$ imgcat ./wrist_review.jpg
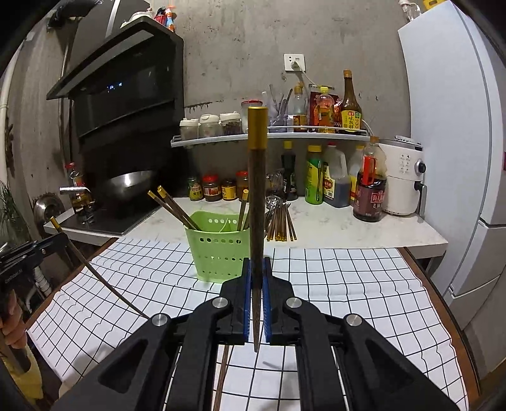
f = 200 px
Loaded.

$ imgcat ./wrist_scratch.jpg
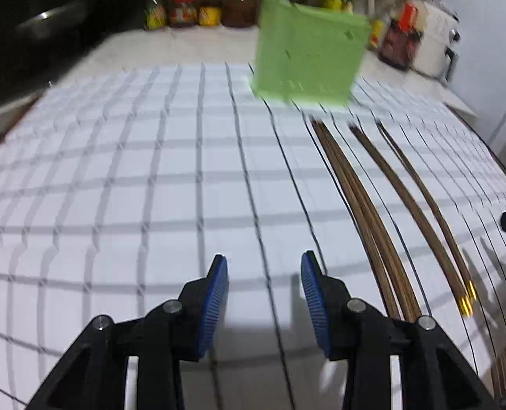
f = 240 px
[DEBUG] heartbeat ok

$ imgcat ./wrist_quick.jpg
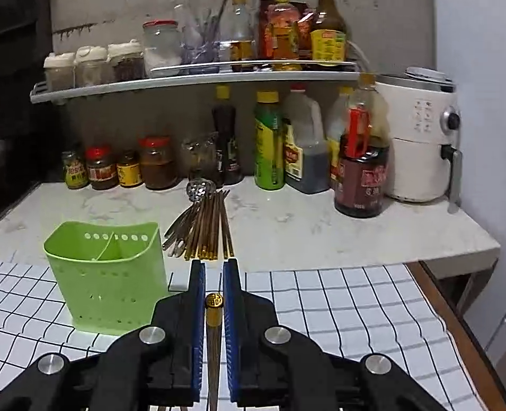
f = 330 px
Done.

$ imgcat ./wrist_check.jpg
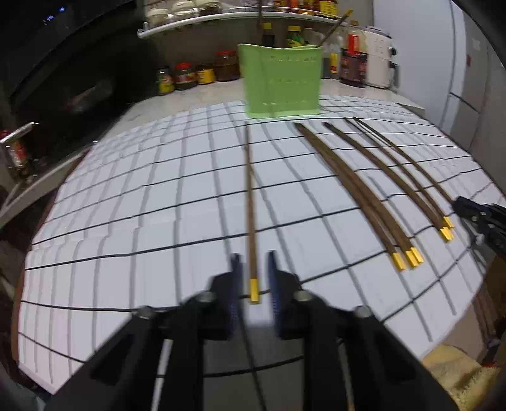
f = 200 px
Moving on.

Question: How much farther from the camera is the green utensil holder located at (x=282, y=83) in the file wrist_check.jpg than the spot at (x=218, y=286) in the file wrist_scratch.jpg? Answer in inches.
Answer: 6.5

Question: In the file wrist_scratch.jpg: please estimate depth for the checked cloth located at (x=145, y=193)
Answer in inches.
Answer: 7.0

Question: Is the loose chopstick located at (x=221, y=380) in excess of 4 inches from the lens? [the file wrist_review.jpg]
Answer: Yes.

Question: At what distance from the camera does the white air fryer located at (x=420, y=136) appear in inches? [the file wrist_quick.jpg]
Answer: 25.3

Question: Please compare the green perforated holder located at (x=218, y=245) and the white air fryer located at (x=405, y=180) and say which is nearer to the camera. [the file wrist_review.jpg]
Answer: green perforated holder

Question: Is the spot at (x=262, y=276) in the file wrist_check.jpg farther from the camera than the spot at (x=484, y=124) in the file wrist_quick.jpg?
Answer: No.

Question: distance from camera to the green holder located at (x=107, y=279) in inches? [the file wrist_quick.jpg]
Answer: 13.5

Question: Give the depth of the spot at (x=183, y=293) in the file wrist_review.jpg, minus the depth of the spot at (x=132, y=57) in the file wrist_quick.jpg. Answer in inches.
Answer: -11.9

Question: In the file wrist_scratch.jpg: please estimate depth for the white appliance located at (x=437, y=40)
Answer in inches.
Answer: 19.0

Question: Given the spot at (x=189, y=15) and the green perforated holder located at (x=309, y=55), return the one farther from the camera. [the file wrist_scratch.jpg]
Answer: spot at (x=189, y=15)

